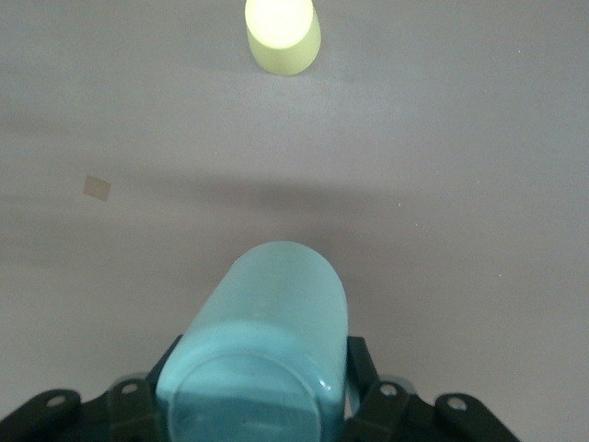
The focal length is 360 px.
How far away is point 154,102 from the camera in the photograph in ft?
1.282

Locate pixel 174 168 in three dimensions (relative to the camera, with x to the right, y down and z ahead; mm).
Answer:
(-141, -61, 408)

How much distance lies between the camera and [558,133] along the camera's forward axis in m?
0.387

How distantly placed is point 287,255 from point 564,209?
39.5 centimetres

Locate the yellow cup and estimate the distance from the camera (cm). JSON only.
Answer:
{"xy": [283, 35], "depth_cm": 29.6}

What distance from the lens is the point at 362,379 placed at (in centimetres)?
12.0

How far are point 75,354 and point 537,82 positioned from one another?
2.131 ft

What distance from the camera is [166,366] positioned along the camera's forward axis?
0.112m

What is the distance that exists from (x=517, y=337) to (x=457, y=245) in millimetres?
153

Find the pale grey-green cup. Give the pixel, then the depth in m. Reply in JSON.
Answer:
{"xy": [267, 314], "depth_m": 0.113}

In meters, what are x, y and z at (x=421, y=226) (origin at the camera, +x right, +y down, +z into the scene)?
(0.146, 0.004, 0.416)

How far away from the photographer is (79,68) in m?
0.384

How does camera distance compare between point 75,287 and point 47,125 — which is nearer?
point 47,125

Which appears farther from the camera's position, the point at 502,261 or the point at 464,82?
the point at 502,261

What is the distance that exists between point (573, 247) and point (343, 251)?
0.895 ft

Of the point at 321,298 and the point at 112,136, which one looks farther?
the point at 112,136

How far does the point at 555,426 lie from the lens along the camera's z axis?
483mm

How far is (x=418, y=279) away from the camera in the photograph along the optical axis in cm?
43.3

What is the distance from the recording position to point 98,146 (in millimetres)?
404
